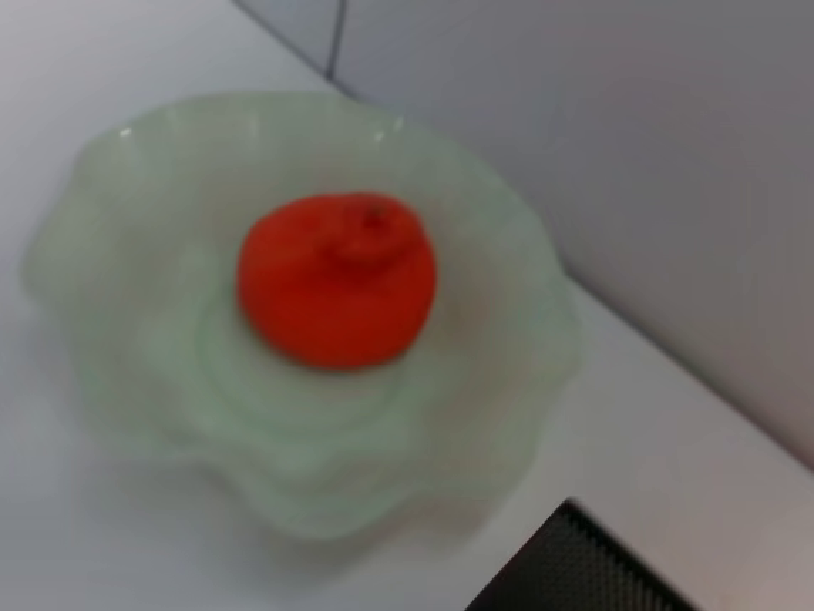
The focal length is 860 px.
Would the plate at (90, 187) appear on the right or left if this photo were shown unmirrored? left
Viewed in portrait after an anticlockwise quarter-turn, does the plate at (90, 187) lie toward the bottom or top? bottom
